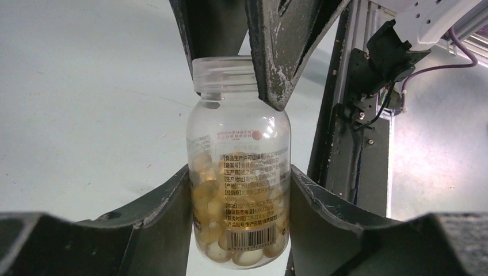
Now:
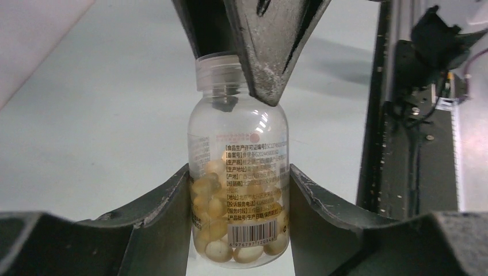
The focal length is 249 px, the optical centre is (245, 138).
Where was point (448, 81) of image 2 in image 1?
[389, 93]
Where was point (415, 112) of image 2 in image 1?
[361, 117]
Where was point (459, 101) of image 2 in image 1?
[396, 112]
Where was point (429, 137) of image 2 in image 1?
[370, 141]
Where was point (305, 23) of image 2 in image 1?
moved
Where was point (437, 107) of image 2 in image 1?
[379, 115]
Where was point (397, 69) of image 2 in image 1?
[350, 74]
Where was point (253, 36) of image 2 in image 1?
moved
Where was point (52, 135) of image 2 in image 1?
out of view
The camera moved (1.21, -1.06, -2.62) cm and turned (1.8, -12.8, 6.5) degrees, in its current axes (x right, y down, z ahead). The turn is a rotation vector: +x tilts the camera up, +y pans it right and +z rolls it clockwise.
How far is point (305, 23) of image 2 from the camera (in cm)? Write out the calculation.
In image 1: it moved, so can't triangulate
Depth by eye: about 10.7 cm
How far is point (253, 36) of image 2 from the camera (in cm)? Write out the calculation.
In image 1: it moved, so can't triangulate
Depth by eye: about 9.6 cm
